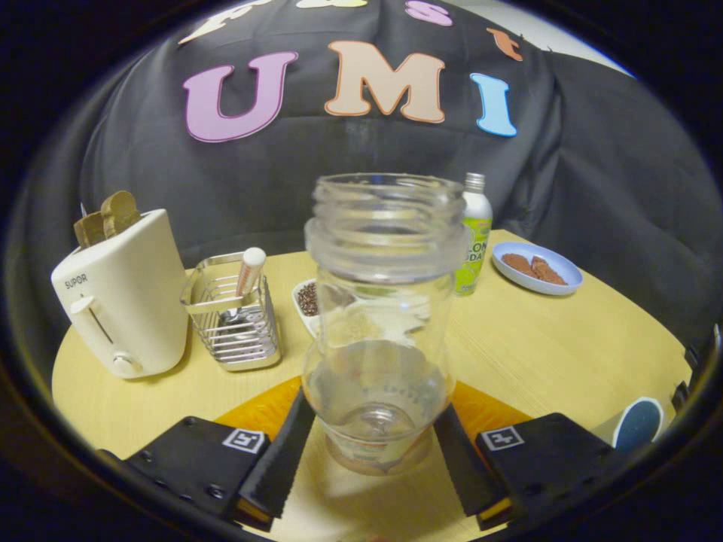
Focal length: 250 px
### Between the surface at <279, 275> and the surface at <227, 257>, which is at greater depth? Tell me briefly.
The surface at <279, 275>, by depth.

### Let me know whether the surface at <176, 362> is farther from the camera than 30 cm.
no

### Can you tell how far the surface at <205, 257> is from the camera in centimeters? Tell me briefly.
Roughly 54.2 cm.

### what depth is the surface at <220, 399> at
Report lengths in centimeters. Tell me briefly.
Maybe 17.3 cm.

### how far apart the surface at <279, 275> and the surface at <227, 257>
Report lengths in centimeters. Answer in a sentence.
They're about 16.6 cm apart.

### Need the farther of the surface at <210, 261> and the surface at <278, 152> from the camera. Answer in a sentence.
The surface at <278, 152> is further away.

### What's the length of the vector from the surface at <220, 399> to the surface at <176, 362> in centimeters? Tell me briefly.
About 7.0 cm.

